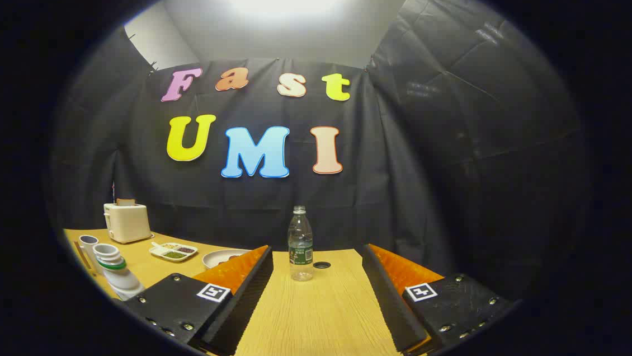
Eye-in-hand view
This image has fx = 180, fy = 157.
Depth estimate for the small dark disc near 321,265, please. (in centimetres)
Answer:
49.1
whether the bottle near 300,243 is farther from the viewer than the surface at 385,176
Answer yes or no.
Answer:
No
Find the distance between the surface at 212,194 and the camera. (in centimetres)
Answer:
74.6
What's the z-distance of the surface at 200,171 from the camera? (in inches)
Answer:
29.6
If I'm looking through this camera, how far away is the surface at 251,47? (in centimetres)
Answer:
93.9
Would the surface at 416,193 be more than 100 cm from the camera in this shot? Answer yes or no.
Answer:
No
